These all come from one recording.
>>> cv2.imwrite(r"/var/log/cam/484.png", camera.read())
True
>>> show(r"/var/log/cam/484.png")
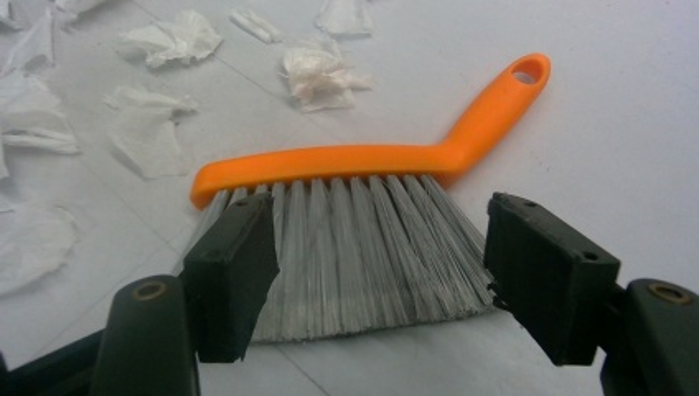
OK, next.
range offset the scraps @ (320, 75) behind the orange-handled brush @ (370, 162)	0.034 m
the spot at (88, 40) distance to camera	0.212 m
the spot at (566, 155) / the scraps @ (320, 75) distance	0.137 m
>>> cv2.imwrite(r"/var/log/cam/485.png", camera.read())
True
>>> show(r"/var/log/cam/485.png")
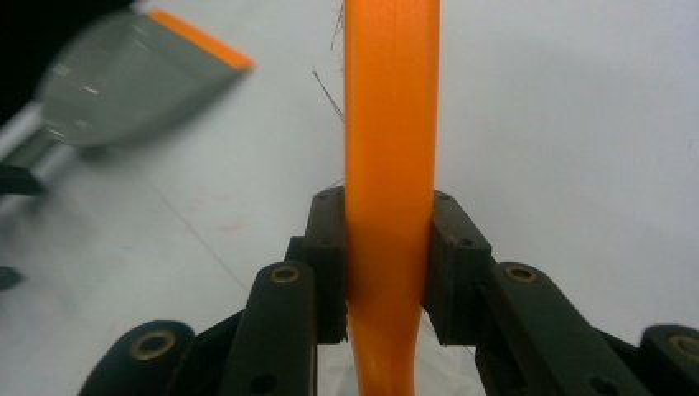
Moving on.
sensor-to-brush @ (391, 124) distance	0.083 m
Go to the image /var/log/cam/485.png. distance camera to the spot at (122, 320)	0.232 m
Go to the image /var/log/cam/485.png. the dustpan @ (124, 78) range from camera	0.337 m
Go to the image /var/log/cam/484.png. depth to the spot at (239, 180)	0.153 m
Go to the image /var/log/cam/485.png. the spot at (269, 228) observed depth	0.226 m
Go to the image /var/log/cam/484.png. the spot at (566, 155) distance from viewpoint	0.189 m
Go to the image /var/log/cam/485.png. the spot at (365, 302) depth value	0.091 m
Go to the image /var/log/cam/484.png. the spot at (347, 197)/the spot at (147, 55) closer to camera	the spot at (347, 197)
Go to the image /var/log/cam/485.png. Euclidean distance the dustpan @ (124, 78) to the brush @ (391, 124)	0.352 m
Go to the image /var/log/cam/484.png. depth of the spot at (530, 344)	0.138 m
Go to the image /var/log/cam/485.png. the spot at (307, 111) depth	0.256 m
